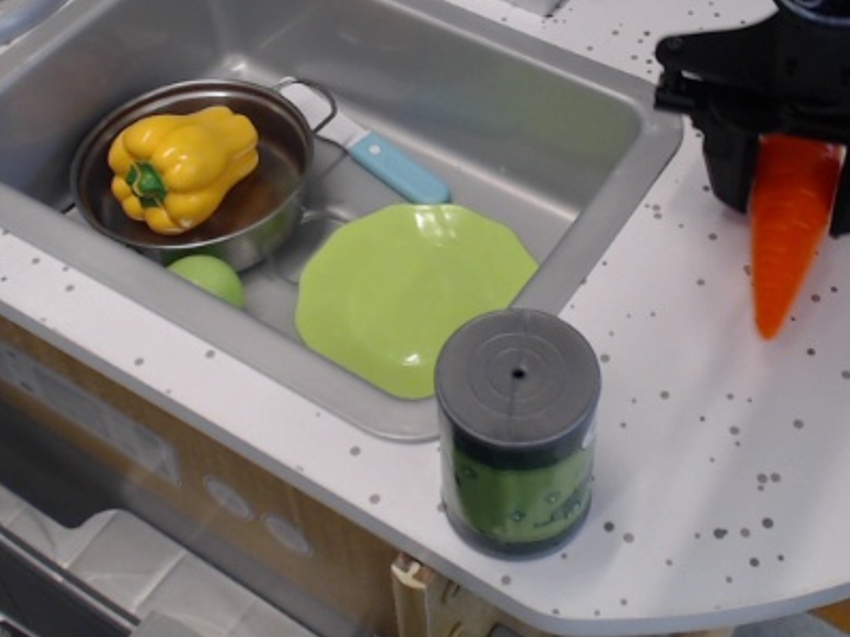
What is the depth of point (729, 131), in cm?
42.5
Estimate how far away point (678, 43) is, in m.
0.421
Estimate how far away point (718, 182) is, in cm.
45.0
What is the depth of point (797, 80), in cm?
40.2
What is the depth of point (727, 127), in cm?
42.4
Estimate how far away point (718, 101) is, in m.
0.424
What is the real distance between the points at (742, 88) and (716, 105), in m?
0.014
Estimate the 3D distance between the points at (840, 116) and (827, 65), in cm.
3.5
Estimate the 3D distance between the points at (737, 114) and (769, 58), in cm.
2.2
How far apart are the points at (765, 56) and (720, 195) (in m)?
0.061
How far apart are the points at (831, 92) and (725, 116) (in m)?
0.036
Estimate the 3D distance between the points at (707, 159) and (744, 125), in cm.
2.3
